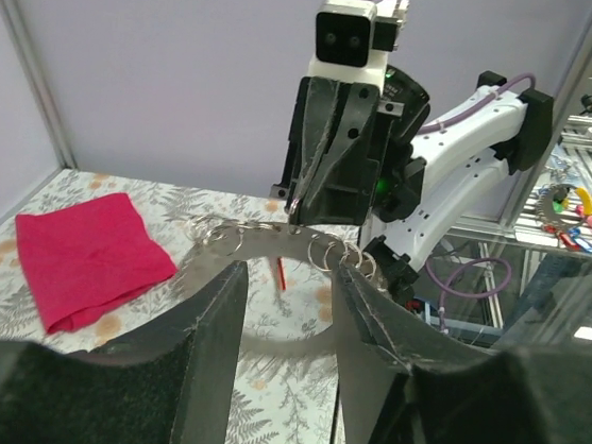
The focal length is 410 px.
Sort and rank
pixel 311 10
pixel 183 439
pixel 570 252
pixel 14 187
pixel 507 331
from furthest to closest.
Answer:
pixel 507 331 → pixel 14 187 → pixel 570 252 → pixel 311 10 → pixel 183 439

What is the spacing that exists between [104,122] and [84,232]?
283 millimetres

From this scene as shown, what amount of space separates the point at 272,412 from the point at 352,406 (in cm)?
50.6

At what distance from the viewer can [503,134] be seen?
0.507 m

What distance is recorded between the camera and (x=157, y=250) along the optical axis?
754 mm

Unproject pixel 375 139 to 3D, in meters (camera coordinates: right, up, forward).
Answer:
(0.060, 0.062, 0.311)

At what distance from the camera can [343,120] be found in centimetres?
27.9

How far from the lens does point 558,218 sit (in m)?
0.876

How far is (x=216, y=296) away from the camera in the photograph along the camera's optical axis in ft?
0.344

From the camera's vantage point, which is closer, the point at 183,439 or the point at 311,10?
the point at 183,439

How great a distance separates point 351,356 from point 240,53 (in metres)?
0.764

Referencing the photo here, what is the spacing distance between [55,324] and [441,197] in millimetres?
607

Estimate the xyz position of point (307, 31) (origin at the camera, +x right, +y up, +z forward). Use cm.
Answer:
(2.1, 33.6, 72.1)

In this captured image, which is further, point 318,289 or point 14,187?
point 14,187

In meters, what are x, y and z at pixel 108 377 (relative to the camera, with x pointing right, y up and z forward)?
(-0.020, -0.016, 0.043)

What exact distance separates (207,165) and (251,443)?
1.995ft

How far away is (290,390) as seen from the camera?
1.903 ft

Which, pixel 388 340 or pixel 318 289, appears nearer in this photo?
pixel 388 340

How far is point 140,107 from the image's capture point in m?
0.885

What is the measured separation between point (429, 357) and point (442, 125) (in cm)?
44.5

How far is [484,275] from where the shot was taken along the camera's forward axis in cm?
82.6

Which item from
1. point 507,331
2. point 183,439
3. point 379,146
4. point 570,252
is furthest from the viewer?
point 507,331

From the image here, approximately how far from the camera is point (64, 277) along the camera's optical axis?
0.697m
